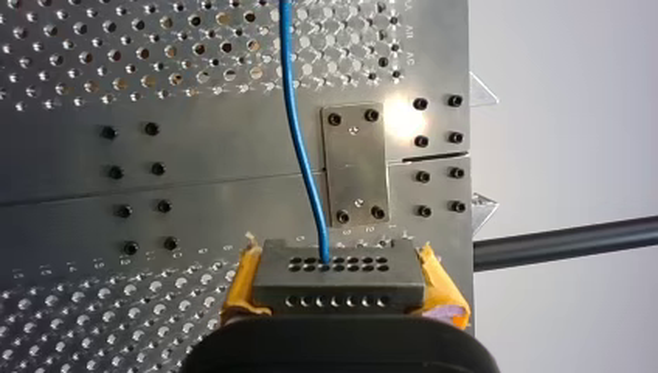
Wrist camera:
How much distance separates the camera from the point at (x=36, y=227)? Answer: About 35.7 cm
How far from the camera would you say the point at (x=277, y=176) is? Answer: About 37.7 cm
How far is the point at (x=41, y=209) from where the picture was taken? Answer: About 35.4 cm
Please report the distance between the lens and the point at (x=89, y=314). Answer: About 37.7 cm
